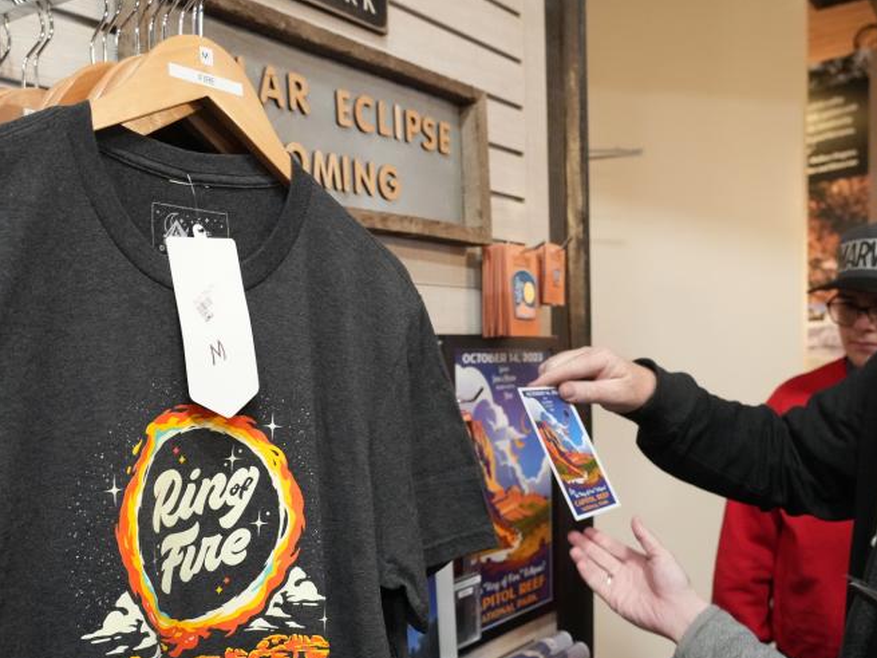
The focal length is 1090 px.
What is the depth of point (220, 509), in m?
0.842
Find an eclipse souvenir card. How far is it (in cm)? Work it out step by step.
Position in the image: (569, 452)
Edge pixels: (536, 386), (600, 512)
Size in pixels = √((600 − 536)² + (512 − 386)²) = 141 px
Real size ≈ 14.7 cm
Distance from the camera = focal length × real size ÷ size in pixels = 1090 × 14.7 ÷ 141 = 113.6 cm
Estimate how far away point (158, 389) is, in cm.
81.2
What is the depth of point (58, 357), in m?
0.767
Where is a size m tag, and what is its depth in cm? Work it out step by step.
Position in the image: (213, 323)
Edge pixels: (198, 239), (230, 416)
Size in pixels = √((230 − 198)² + (416 − 239)²) = 180 px
Real size ≈ 13.6 cm
Distance from the camera = focal length × real size ÷ size in pixels = 1090 × 13.6 ÷ 180 = 82.4 cm
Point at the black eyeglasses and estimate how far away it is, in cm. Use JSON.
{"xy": [870, 311], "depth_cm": 178.4}
